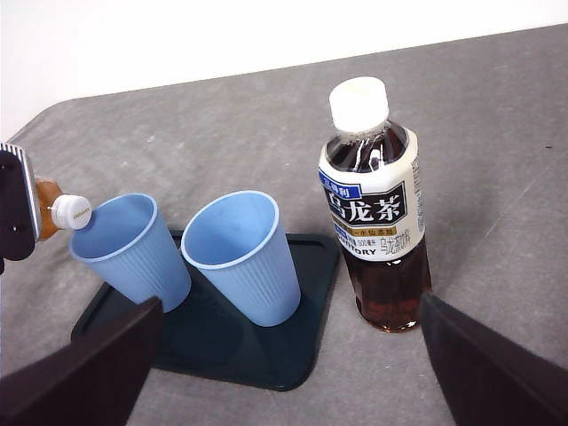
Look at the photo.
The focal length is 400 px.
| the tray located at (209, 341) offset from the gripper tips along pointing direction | 19.9 cm |
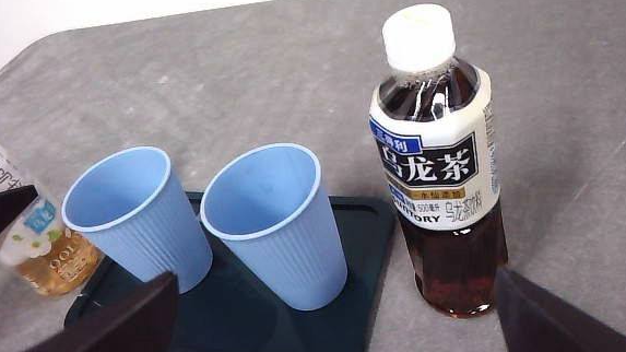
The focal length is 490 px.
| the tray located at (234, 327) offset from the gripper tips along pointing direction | 20.0 cm |
